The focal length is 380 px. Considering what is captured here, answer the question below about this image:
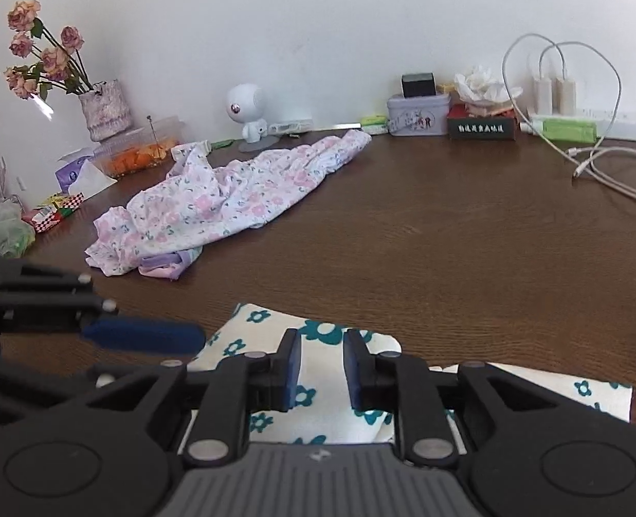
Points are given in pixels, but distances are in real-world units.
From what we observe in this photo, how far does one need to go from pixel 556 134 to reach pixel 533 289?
0.361 meters

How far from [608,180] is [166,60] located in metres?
0.947

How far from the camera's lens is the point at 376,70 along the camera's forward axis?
641mm

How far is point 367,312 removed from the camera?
288 millimetres

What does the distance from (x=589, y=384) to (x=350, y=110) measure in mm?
656

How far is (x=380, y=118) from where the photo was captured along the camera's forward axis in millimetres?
675

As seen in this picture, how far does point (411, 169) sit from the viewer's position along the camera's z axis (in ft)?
1.614

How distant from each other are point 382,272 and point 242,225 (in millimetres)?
183

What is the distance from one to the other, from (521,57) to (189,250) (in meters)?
0.586

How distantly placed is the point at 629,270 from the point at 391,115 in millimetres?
461

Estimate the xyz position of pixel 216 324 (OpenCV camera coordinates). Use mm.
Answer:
(-86, 56, 315)

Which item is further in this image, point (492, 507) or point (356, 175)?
point (356, 175)

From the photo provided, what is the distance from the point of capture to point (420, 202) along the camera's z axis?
411 millimetres

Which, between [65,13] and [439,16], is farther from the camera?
[65,13]

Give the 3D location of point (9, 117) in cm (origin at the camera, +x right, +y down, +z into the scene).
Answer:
(-156.7, -69.3, 137.9)

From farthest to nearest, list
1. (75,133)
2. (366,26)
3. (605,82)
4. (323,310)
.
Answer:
1. (75,133)
2. (366,26)
3. (605,82)
4. (323,310)

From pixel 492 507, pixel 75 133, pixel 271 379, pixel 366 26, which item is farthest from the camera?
pixel 75 133

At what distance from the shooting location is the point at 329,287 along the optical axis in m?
0.325

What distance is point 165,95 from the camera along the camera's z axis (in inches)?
34.61

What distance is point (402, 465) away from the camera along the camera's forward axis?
0.053 m

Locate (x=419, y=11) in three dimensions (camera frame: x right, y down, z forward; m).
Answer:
(0.172, -0.419, 0.541)

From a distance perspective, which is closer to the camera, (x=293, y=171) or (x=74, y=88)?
(x=293, y=171)

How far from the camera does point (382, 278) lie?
318 mm
